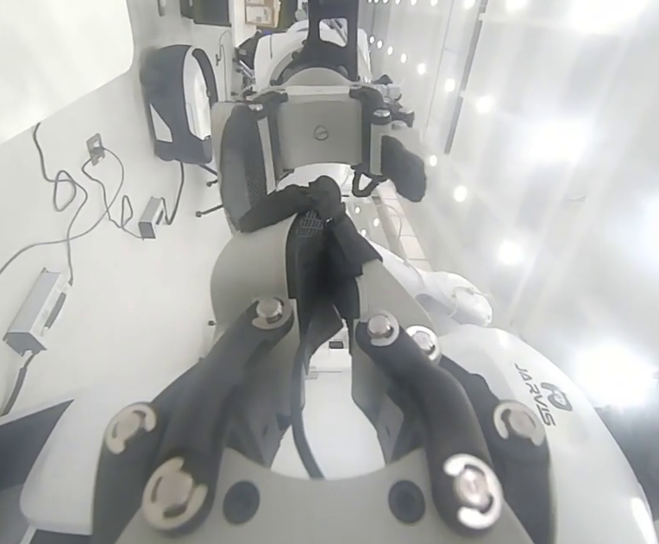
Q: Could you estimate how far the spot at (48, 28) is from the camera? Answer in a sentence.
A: Its depth is about 39.6 cm.
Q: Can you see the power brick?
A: Yes
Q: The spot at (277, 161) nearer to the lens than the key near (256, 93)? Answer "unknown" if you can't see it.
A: unknown
